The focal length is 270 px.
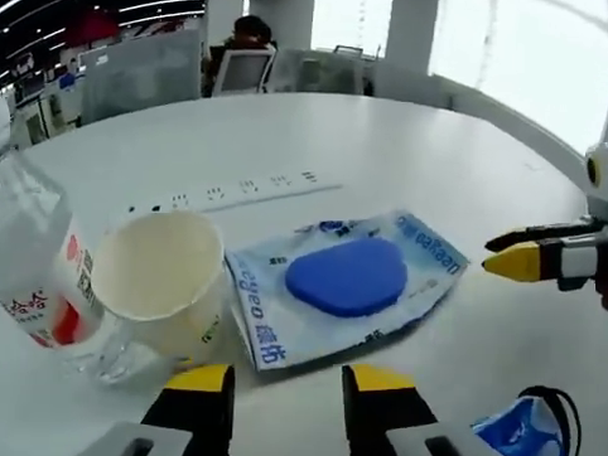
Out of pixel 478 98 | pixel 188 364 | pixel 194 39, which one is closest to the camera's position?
pixel 188 364

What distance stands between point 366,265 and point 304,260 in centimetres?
5.2

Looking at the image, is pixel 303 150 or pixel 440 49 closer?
pixel 303 150

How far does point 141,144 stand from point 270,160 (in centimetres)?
28.9

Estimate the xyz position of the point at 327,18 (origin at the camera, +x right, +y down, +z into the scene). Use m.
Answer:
(0.340, -3.025, 2.960)

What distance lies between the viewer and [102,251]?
0.377 feet

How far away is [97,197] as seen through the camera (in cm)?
30.7

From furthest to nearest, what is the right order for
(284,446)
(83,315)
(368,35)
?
(368,35) → (284,446) → (83,315)

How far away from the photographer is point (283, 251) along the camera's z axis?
0.240 m

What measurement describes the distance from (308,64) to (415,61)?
153.7 cm

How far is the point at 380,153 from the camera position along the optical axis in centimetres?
43.4

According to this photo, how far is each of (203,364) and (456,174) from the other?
457mm

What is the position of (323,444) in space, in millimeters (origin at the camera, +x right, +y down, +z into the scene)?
(12, 130, 123)

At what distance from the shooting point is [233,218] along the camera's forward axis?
0.911ft

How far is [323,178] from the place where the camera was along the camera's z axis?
13.83 inches

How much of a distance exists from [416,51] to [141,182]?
2879 millimetres

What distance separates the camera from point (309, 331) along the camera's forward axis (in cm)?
17.9

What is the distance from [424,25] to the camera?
1.916 metres

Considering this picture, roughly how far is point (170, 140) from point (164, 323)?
1.473 ft

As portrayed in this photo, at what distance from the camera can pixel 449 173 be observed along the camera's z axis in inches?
16.06

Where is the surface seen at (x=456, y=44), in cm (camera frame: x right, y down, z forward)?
(141.5, -173.6, 175.6)

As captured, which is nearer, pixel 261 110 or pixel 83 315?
pixel 83 315

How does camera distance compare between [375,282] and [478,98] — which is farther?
[478,98]
